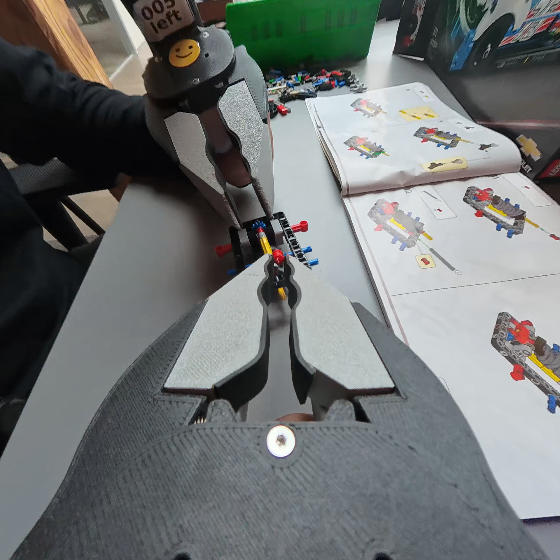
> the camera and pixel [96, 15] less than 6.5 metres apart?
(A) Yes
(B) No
(A)
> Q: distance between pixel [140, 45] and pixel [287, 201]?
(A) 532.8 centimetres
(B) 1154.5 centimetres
(A)
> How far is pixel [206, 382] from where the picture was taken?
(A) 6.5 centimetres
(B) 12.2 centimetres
(A)
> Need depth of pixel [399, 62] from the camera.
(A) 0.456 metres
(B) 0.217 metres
(A)
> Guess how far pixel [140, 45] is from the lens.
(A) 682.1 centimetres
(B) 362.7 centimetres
(B)
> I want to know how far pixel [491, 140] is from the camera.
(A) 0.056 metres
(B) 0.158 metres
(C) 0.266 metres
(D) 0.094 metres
(C)
